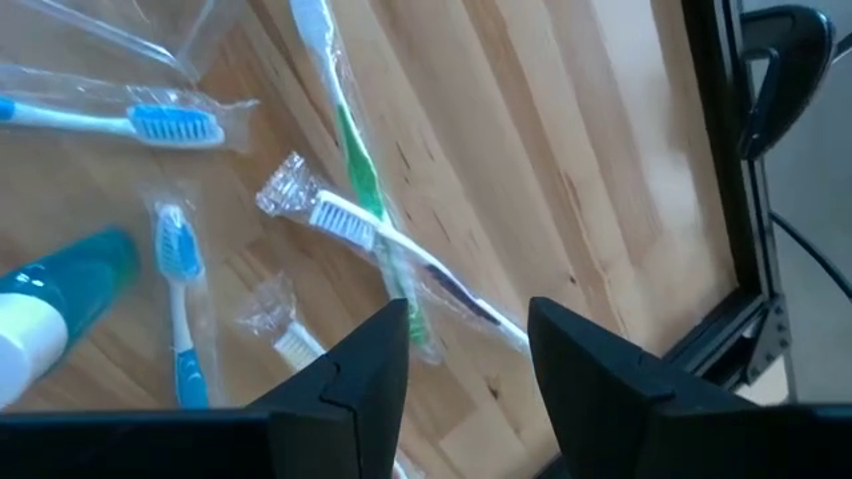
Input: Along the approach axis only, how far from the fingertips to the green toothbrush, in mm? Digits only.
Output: 104
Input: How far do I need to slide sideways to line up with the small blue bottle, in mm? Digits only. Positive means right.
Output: -112
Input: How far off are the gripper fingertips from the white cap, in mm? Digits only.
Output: 106
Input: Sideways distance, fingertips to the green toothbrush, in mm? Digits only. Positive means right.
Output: -58
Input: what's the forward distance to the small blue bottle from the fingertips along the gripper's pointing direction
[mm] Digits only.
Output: 7
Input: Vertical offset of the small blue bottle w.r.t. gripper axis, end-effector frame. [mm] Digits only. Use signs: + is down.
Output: -2
